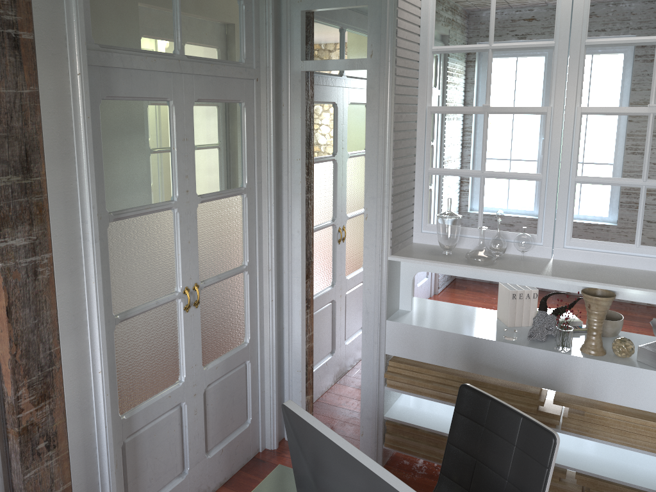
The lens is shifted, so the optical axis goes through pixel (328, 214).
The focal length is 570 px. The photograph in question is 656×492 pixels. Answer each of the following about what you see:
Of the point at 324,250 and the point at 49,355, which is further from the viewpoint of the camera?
the point at 324,250

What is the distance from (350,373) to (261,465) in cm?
125

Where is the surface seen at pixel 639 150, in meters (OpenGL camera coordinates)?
(1.43, 0.29, -2.61)

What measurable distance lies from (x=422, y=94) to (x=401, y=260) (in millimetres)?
893

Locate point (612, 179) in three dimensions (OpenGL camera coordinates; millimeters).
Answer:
(1334, 162, -2664)

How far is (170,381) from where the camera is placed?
8.39 feet

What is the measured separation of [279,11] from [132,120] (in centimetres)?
112

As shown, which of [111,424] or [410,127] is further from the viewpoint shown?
[410,127]

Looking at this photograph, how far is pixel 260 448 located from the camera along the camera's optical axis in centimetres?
325

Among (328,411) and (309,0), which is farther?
(328,411)

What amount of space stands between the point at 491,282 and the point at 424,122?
3927mm

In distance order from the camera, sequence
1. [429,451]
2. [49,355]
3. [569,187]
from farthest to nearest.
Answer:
[429,451] > [569,187] > [49,355]

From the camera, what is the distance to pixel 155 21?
2.29 m

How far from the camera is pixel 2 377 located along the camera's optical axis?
6.02 ft

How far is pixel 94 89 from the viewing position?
80.3 inches

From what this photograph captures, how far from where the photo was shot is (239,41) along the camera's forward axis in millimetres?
2784

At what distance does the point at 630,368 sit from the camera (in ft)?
8.02

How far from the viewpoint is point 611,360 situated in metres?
2.50

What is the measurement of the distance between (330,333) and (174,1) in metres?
2.44

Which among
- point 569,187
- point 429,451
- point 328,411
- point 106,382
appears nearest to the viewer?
point 106,382

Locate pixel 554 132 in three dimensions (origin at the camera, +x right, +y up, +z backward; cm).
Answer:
(110, 40, -274)

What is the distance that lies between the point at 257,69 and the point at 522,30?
1.32 meters

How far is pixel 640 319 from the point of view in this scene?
17.6 ft
